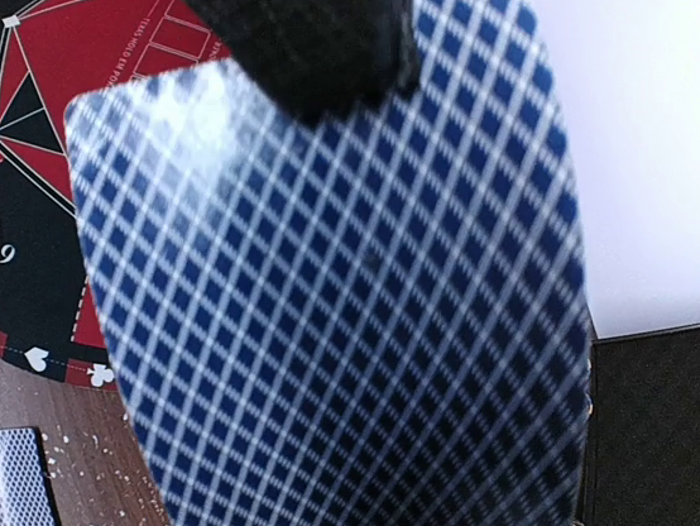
Q: I need to know which of the spot at pixel 73,476 and the spot at pixel 622,72 is farther from the camera. Use a full sentence.
A: Depth comparison of the spot at pixel 73,476 and the spot at pixel 622,72: the farther is the spot at pixel 622,72.
Q: Camera distance of the spot at pixel 643,357? In cm, please. No need to be exact. Answer in a sentence.
A: The camera's distance to the spot at pixel 643,357 comes out to 39 cm.
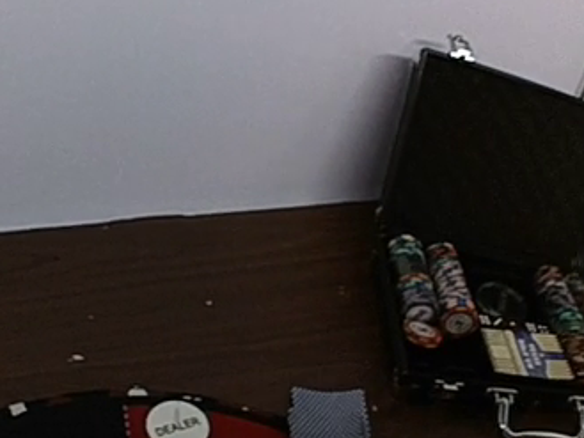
Q: I need to know which of the spot at pixel 323,362 and the spot at pixel 485,206 is farther from the camera. Use a full sentence.
A: Depth comparison of the spot at pixel 323,362 and the spot at pixel 485,206: the farther is the spot at pixel 485,206.
Q: Camera distance of the spot at pixel 171,86? In cm, please. No need to be exact. Answer in a sentence.
A: The camera's distance to the spot at pixel 171,86 comes out to 57 cm.
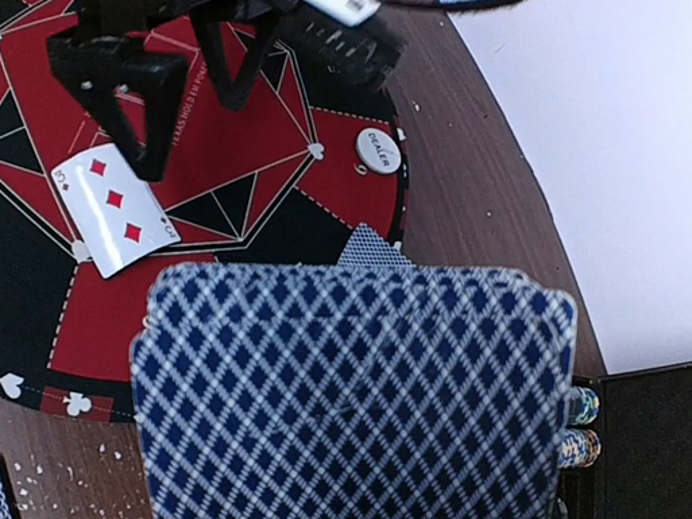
Q: I need to know which of the spot at pixel 193,126 and the spot at pixel 327,33 is farther from the camera. Use a full sentence.
A: Depth comparison of the spot at pixel 193,126 and the spot at pixel 327,33: the farther is the spot at pixel 193,126.
Q: Camera distance of the spot at pixel 646,225? In cm, please. No need to be exact. Answer in a sentence.
A: The camera's distance to the spot at pixel 646,225 comes out to 46 cm.
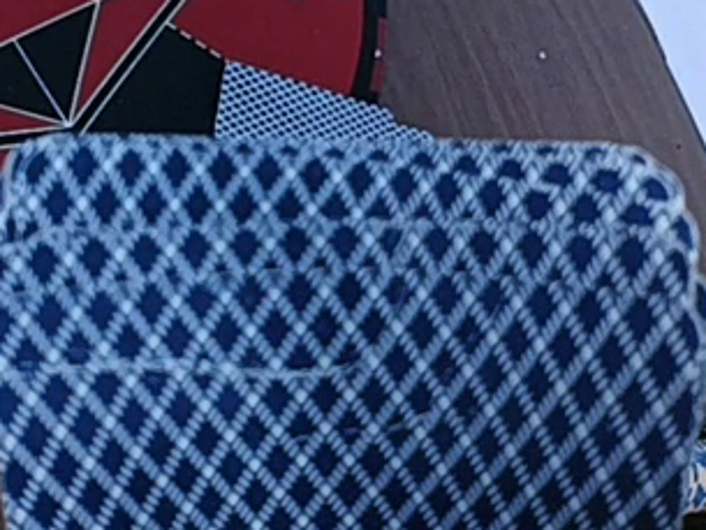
Q: I need to know which of the spot at pixel 380,271 and the spot at pixel 52,31 is farther from the camera. Use a full sentence.
A: Depth comparison of the spot at pixel 380,271 and the spot at pixel 52,31: the farther is the spot at pixel 52,31.
Q: Camera distance of the spot at pixel 616,359? In cm, please. No need to be exact. Answer in a sentence.
A: The camera's distance to the spot at pixel 616,359 comes out to 6 cm.
